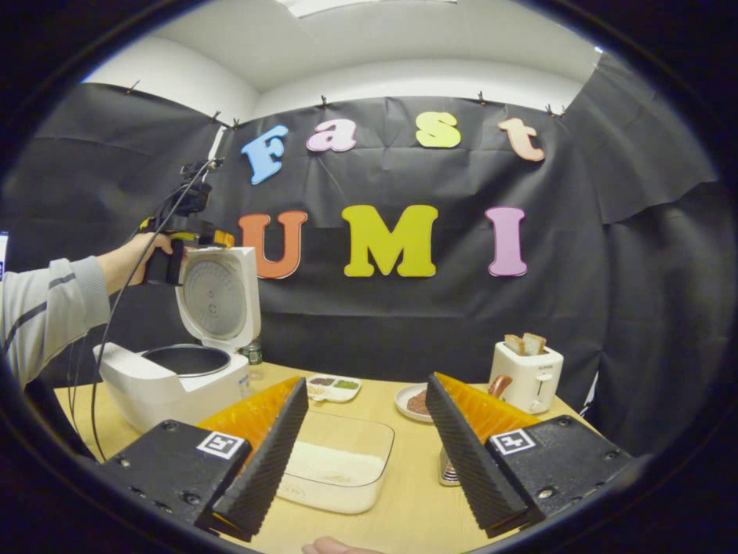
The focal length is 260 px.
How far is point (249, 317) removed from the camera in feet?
1.499

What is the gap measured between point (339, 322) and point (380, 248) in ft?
1.182

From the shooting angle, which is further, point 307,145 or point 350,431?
point 307,145

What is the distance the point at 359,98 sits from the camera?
1017 mm

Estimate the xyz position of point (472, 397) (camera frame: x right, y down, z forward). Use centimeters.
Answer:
(5.6, 7.3, 11.3)

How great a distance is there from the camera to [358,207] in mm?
957

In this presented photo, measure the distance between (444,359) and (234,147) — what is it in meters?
1.582

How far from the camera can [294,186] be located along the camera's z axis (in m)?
0.997

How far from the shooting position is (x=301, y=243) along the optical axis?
990 mm

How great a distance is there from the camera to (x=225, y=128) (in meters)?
1.138

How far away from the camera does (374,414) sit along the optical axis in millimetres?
503

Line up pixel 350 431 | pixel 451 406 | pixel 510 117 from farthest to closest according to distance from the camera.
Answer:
pixel 510 117 → pixel 350 431 → pixel 451 406

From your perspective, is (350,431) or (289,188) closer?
(350,431)

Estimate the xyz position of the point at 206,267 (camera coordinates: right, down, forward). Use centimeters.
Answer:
(-34.9, -2.6, 46.3)

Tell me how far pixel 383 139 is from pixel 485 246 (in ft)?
2.227

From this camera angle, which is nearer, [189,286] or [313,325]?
[189,286]

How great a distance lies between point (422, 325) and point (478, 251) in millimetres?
381

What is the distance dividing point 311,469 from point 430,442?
229 mm

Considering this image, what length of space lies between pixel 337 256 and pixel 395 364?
20.85 inches

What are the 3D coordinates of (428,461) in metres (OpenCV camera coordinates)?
(0.106, 0.355, 0.310)

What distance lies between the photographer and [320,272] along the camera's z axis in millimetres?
983

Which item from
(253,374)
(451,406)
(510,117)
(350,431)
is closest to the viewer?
(451,406)

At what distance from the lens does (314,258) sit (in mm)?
985
